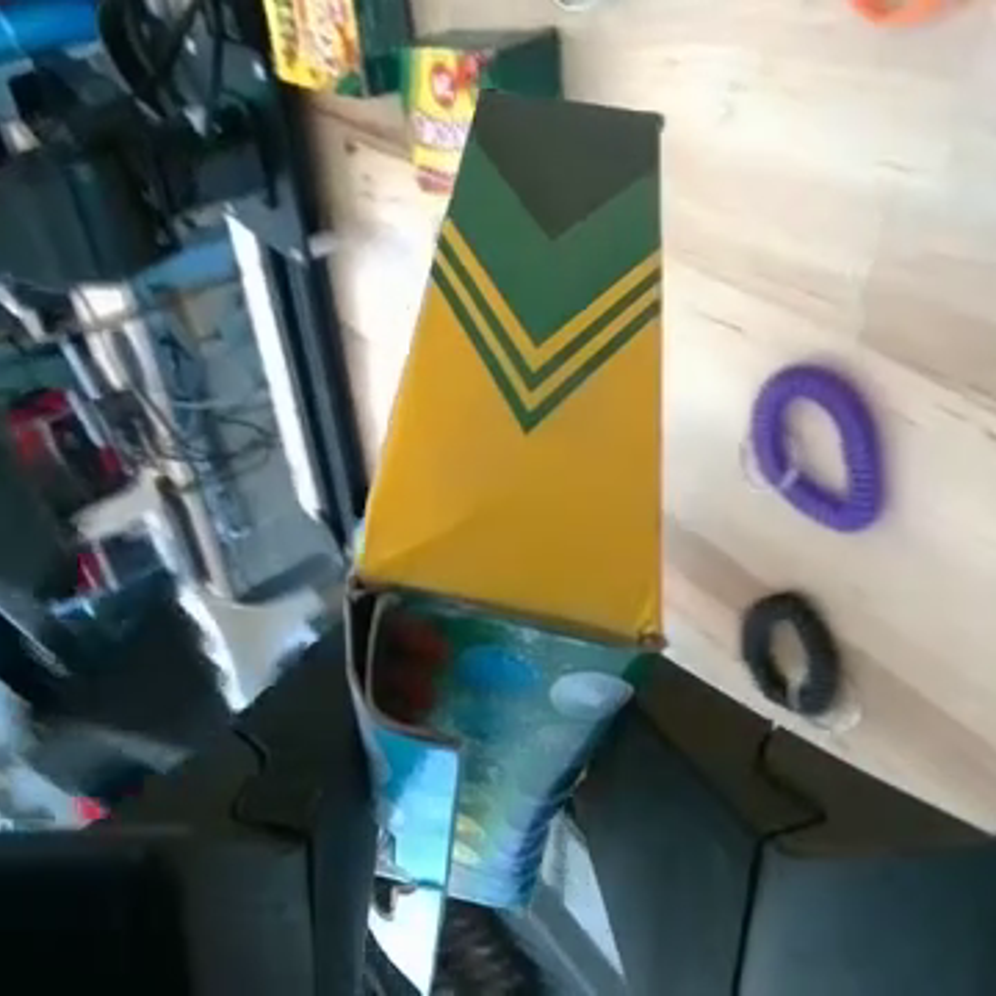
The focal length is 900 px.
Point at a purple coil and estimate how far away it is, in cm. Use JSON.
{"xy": [814, 385], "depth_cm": 27.1}
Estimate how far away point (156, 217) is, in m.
0.505
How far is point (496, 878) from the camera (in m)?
0.100
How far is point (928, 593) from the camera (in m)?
0.270
